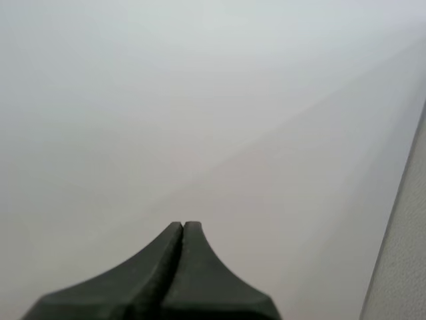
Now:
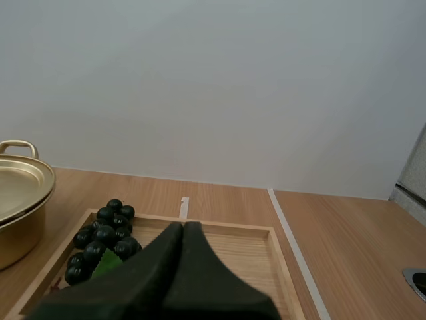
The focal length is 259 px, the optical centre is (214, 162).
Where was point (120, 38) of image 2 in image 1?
[49, 257]
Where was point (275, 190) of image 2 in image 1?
out of view
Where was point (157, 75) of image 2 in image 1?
hidden
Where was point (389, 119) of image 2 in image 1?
[335, 291]
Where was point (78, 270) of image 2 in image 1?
out of view
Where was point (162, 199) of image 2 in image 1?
out of view
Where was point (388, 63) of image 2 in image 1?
[325, 248]
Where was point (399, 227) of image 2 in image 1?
out of view
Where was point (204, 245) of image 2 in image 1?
on the gripper
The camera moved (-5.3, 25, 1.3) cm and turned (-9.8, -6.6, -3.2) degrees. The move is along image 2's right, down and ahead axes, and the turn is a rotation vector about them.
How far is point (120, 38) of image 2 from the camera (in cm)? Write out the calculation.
Same point in image 1: (49, 257)
Lens distortion: small
Without the rotation = (49, 257) rotated by (9.8, 6.6, 3.2) degrees = (91, 198)
Disparity in y = 198 - 38 = 160 px
Pixels from centre = 198 - 162 = 36 px
Depth = (focal length * move down - pixels from centre * move ahead) / disparity = (259 * 25 - 36 * 1.3) / 160 = (6475 - 46.8) / 160 = 6428.2 / 160 = 40.2 cm
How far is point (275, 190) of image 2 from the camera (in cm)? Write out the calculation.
Same point in image 1: out of view, so can't triangulate
Depth by eye: about 52.2 cm
